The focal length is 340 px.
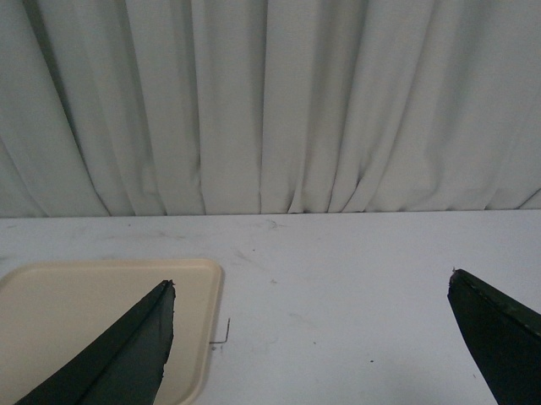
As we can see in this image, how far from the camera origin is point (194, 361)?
14.38 inches

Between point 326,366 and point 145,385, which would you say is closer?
point 145,385

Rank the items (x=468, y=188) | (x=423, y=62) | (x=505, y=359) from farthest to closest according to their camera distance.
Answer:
(x=468, y=188) > (x=423, y=62) > (x=505, y=359)

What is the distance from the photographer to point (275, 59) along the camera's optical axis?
0.453m

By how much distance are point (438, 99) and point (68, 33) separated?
530 mm

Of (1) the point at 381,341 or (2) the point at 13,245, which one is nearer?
(1) the point at 381,341

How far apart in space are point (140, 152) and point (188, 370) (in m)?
0.335

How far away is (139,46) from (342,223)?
0.416 meters

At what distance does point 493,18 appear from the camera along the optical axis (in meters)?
0.440

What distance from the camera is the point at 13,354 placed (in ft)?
1.235

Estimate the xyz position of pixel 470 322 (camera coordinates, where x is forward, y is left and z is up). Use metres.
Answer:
(0.089, -0.053, -0.031)

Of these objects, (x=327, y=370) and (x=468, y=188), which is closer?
(x=327, y=370)

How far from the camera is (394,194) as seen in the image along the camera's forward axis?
23.88 inches

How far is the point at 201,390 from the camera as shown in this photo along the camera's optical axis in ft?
1.108

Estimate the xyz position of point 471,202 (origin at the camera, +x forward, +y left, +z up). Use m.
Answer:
(0.623, -0.373, 0.008)

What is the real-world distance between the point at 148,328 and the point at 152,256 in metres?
0.474

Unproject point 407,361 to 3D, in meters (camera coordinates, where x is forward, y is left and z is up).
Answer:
(0.368, -0.150, -0.171)

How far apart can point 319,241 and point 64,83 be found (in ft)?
1.479

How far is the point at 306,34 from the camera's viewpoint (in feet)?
1.423

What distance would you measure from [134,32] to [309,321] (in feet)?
1.391

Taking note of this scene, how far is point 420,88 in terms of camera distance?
19.37 inches

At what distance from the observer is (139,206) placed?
59.7 centimetres

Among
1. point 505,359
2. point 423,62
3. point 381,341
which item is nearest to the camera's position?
point 505,359
